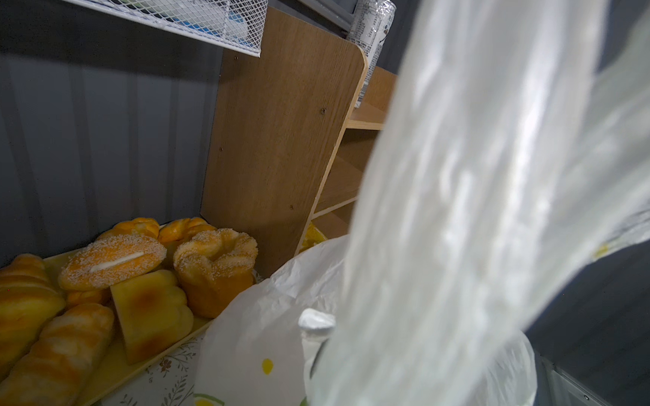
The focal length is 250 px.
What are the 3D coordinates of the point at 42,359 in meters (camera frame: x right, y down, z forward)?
(-0.286, 0.149, 0.268)

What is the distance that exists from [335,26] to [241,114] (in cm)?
32.1

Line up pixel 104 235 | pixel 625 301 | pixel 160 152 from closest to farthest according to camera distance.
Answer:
pixel 104 235, pixel 160 152, pixel 625 301

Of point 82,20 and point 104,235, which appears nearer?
point 82,20

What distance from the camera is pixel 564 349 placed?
555mm

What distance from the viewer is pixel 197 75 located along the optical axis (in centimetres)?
42.7

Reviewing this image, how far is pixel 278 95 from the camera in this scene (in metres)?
0.39

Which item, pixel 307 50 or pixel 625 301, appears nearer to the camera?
pixel 307 50

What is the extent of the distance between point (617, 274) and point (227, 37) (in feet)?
2.61

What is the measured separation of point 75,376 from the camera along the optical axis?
0.27 m

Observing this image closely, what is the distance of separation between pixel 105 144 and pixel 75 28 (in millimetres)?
136

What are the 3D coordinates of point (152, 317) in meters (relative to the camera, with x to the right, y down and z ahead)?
(-0.217, 0.136, 0.328)

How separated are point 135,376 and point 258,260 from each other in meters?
0.23

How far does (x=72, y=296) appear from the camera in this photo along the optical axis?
1.098 feet

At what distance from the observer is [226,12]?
307 mm

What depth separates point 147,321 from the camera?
1.063 ft

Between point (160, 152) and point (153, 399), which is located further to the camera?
point (160, 152)

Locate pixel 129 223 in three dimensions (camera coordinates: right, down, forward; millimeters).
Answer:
(-327, 34, 442)

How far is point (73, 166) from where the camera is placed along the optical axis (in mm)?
363

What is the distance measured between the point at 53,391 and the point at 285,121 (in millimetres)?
380

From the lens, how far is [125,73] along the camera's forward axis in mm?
353

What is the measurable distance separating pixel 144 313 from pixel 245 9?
0.37 metres

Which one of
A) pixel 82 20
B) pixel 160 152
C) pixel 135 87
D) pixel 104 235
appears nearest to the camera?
pixel 82 20
